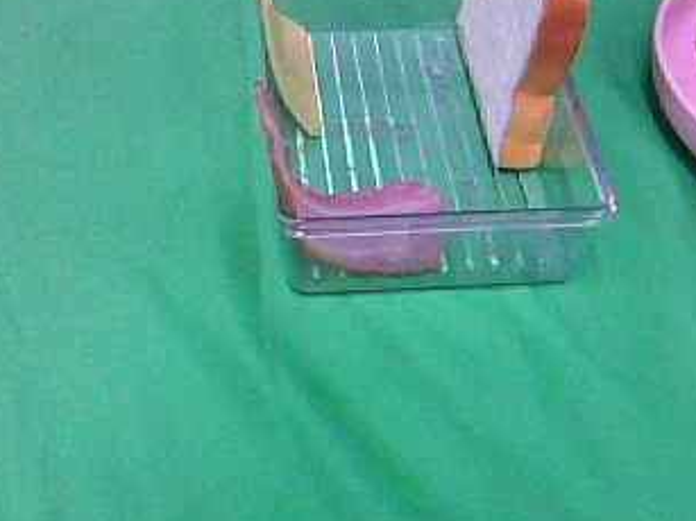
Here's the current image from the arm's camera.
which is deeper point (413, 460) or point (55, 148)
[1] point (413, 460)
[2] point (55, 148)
2
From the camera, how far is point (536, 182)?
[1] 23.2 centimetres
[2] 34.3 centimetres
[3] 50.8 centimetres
3
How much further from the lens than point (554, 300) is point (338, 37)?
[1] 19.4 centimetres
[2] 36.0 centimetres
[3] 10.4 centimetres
3
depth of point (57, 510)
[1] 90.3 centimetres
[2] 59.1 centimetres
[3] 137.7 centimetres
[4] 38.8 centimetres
4
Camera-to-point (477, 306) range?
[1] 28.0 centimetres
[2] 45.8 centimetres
2
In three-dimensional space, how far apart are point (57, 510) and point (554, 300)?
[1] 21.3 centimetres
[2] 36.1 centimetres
1
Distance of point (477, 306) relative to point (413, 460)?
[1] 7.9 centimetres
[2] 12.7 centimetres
1
